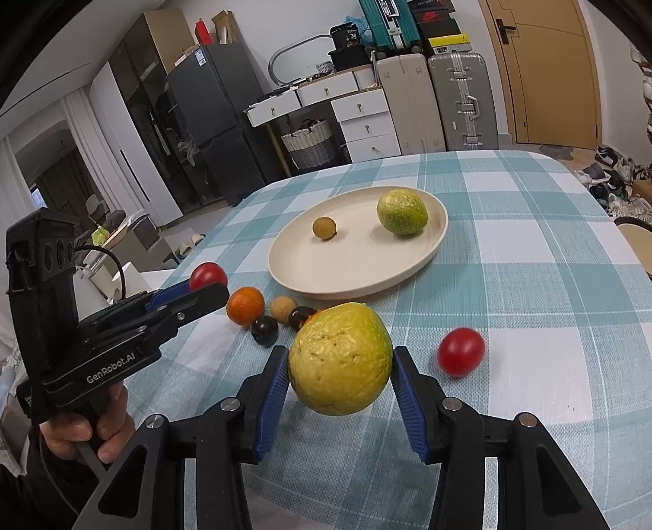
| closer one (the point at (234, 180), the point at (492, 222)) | The point at (492, 222). |
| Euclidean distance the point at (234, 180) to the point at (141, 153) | 1.45 m. |
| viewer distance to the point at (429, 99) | 1.29 m. |
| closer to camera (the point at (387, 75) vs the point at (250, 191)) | The point at (387, 75). |
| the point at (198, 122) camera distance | 1.81 m. |
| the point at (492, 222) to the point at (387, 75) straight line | 1.51 m. |
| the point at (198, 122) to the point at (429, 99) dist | 1.77 m. |
